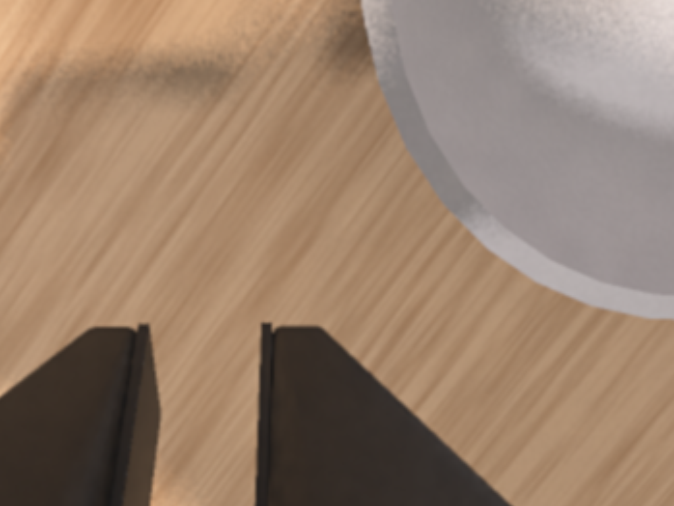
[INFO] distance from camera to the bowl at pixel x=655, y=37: 0.14 m
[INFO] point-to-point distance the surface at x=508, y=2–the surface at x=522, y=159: 0.02 m
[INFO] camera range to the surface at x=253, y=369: 0.15 m
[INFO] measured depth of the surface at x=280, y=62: 0.13 m
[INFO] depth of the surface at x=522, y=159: 0.13 m
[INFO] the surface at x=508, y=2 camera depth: 0.13 m
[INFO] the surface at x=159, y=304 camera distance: 0.14 m
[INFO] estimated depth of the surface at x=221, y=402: 0.15 m
